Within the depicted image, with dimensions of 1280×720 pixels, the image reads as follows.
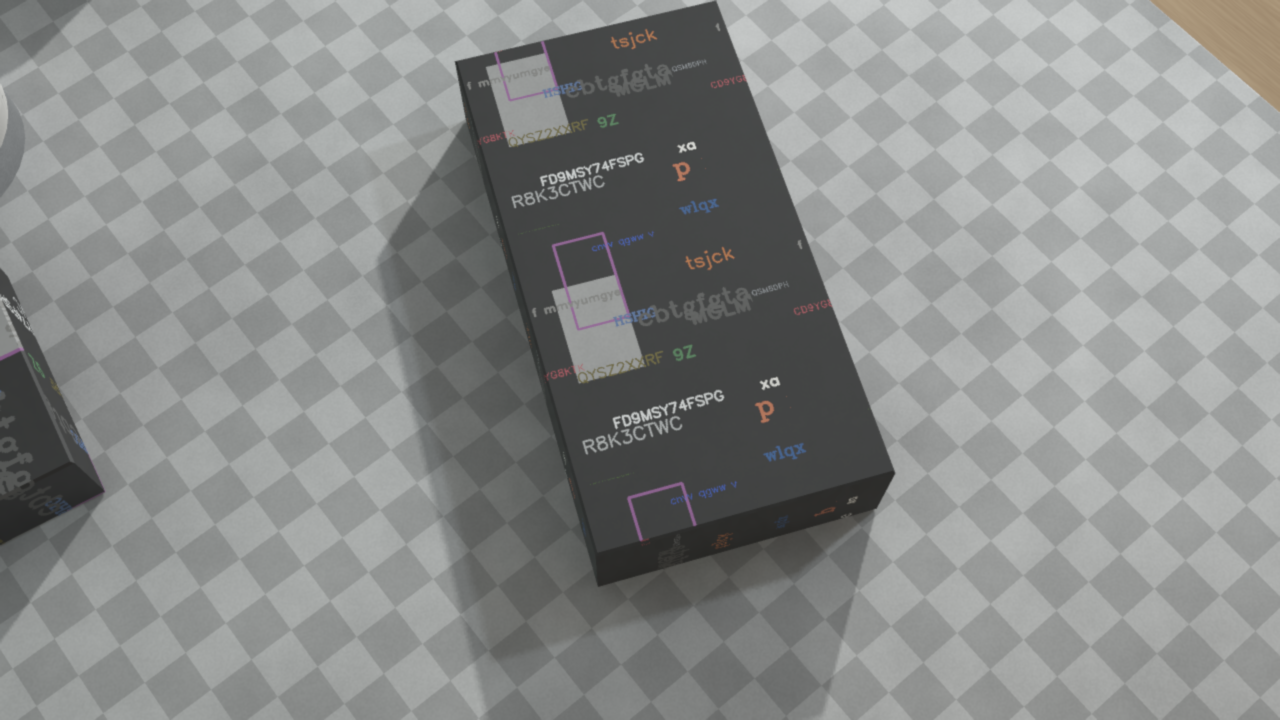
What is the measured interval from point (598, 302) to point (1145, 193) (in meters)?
0.198

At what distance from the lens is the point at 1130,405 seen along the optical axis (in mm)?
455

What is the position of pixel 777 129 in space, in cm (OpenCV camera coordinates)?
(4.8, -8.0, 49.6)

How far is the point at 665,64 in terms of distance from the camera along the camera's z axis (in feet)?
1.520

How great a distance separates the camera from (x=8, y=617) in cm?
42.5

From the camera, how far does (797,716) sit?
416 millimetres

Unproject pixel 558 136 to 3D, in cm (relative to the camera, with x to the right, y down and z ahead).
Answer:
(-2.6, -7.1, 45.2)

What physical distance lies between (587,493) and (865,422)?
84 millimetres

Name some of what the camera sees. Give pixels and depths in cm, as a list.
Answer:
- box (668, 294): 43.0 cm

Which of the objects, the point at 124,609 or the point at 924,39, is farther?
the point at 924,39

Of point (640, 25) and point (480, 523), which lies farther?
point (640, 25)

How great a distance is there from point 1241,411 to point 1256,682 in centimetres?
8.7

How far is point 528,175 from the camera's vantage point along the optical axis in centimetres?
44.6

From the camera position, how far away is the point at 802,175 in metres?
0.488

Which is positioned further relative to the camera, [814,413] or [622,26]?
[622,26]

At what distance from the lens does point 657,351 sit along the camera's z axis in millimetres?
423

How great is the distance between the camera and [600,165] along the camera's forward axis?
0.448 m

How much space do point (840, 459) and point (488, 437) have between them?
0.371 feet
